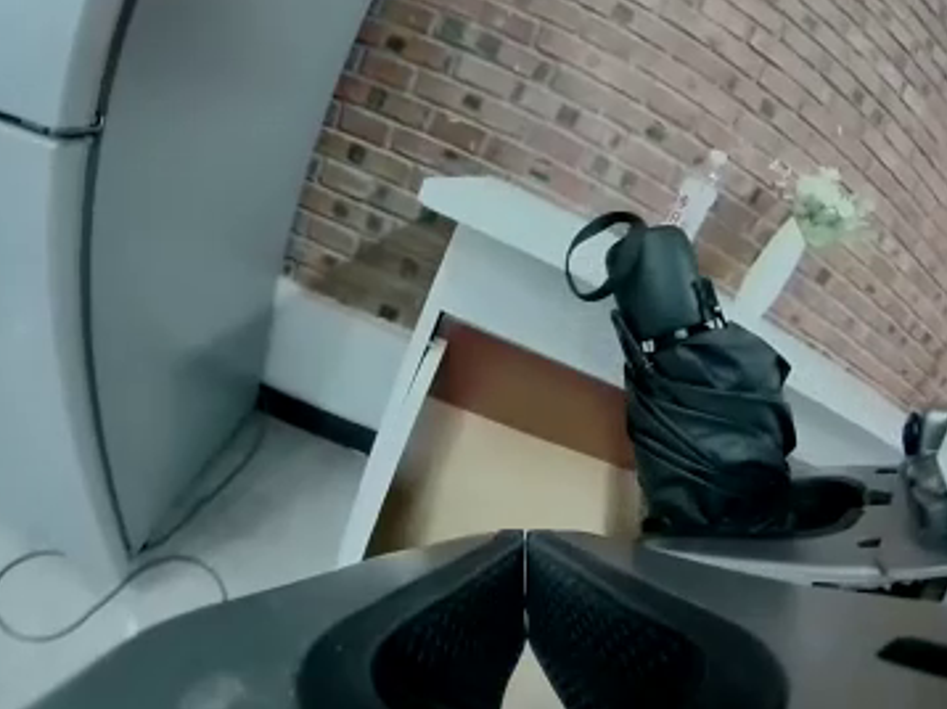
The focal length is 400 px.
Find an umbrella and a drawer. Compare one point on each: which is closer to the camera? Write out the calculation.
Umbrella: pixel (697, 392), depth ≈ 14.5 cm
Drawer: pixel (482, 456), depth ≈ 39.9 cm
Comparison: 14.5 < 39.9
Answer: umbrella
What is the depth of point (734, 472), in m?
0.136
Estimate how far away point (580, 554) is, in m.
0.090
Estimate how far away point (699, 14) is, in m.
0.608
